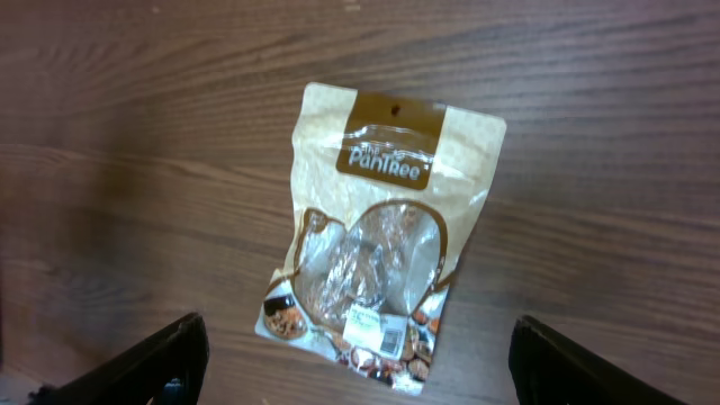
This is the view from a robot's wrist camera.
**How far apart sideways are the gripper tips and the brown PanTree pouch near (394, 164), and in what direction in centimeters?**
3 cm to the right.

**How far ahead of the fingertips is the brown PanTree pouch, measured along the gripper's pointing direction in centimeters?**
19 cm.

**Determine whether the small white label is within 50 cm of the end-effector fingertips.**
Yes.

